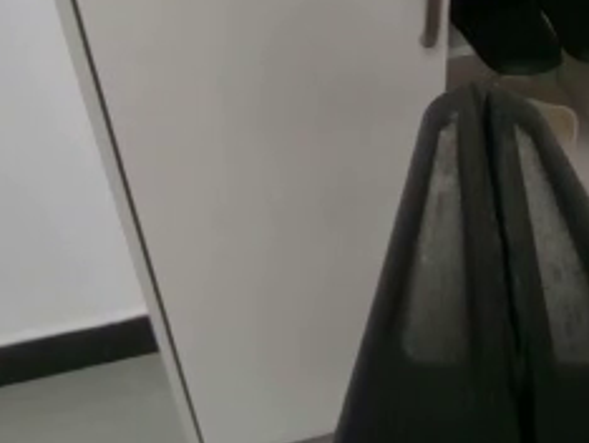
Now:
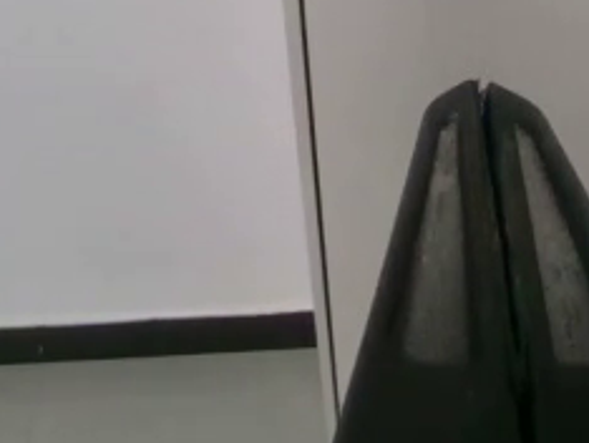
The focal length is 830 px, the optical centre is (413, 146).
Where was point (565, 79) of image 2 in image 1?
[342, 37]
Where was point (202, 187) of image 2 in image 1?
[24, 202]
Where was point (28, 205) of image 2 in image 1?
out of view
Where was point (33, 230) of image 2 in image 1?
out of view
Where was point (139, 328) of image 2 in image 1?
out of view
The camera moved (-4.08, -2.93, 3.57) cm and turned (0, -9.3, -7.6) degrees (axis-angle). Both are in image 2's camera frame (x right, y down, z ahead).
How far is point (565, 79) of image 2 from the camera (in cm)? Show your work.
Same point in image 1: (342, 37)
Lens distortion: small
With the camera's turn undone = (342, 37) rotated by (0, 9.3, 7.6) degrees = (492, 37)
Disparity in x = 492 − 565 = -73 px
Pixels from centre = 492 − 413 = 79 px
Depth = (focal length × move right − pixels from centre × move ahead) / disparity = (830 × (-4.08) − 79 × 3.57) / (-73) = (-3386.4 − 282.03) / (-73) = -3668.43 / (-73) = 50.3 cm
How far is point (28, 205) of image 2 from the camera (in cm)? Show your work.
Same point in image 1: out of view, so can't triangulate
Estimated depth ≈ 87.1 cm
